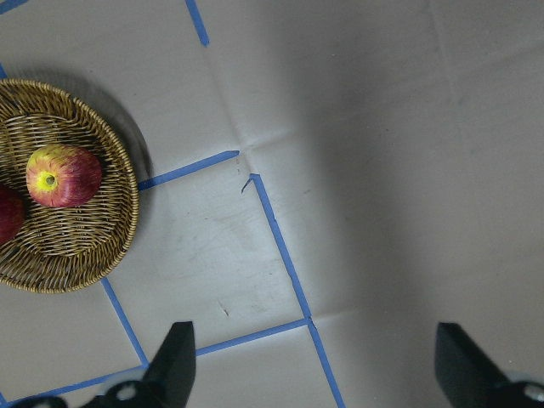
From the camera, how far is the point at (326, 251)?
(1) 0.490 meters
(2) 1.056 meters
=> (1)
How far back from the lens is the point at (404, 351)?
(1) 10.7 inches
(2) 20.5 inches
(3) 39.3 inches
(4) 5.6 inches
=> (2)
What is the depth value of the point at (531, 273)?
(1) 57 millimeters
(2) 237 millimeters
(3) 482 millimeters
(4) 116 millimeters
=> (3)
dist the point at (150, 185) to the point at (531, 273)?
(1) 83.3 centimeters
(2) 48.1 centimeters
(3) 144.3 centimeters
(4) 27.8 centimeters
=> (2)
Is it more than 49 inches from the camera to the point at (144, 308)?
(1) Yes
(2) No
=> (2)
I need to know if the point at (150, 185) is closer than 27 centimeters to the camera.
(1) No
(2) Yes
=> (1)
